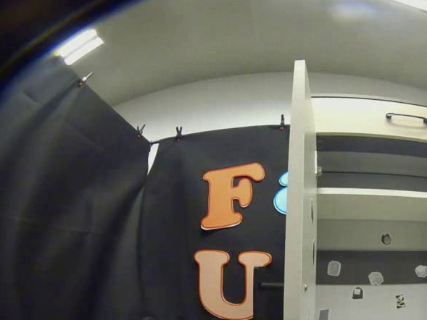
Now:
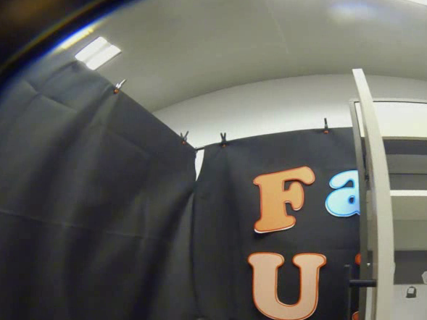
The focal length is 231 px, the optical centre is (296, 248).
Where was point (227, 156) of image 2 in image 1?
[180, 150]
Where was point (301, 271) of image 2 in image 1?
[246, 270]
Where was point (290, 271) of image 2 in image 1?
[235, 270]
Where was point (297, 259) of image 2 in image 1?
[242, 257]
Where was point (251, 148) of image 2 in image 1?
[205, 143]
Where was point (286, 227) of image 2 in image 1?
[233, 224]
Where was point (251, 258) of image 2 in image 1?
[197, 255]
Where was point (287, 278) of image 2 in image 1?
[232, 276]
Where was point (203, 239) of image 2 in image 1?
[150, 235]
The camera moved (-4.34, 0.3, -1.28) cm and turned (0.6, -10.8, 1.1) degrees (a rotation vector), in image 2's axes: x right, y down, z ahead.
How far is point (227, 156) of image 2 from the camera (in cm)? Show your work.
Match in image 1: (180, 150)
Lens distortion: too large to triangulate
Depth by eye ≈ 99.7 cm
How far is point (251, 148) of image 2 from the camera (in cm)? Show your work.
Match in image 1: (205, 143)
Lens distortion: too large to triangulate
Depth by eye ≈ 98.1 cm
